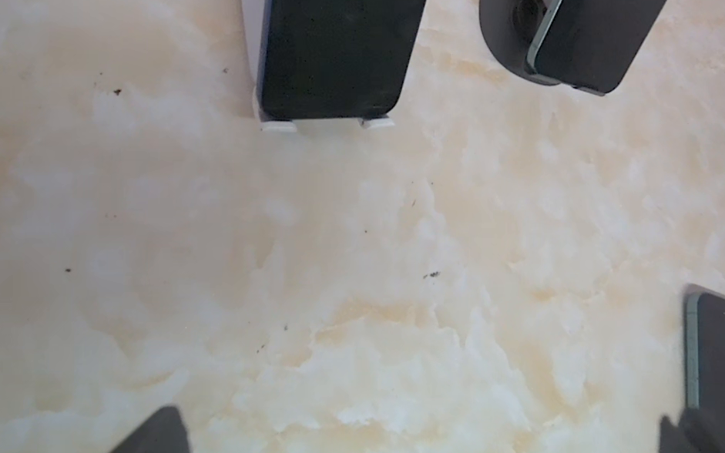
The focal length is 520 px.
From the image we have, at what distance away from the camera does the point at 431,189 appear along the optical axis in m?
0.286

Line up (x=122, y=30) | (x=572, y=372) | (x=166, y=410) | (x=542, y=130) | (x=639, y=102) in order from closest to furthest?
(x=166, y=410), (x=122, y=30), (x=572, y=372), (x=542, y=130), (x=639, y=102)

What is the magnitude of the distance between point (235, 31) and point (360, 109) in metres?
0.074

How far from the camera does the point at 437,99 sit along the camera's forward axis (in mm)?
296

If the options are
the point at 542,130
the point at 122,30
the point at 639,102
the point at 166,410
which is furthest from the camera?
the point at 639,102

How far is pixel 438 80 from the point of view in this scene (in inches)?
11.74

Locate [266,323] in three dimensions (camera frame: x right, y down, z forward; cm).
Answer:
(-4.1, 3.8, 24.6)

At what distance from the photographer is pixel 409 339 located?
10.54 inches

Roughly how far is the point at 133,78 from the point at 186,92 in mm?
22

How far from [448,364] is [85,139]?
193 mm

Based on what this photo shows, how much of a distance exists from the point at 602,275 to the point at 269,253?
204 mm

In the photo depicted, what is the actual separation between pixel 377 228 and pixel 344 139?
0.047m

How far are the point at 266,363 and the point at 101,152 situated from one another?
110mm

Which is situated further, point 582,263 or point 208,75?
point 582,263

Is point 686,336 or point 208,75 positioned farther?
point 686,336

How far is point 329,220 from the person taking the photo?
0.263m

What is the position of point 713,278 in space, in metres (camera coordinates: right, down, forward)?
(0.252, 0.035, 0.353)

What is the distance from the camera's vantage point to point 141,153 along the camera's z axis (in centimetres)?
23.8

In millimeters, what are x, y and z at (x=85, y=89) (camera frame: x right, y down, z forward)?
(-118, -57, 235)

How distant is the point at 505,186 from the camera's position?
0.303 m

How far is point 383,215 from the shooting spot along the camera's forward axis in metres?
0.273

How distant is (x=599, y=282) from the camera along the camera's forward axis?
31.5 centimetres

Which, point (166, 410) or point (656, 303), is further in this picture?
point (656, 303)
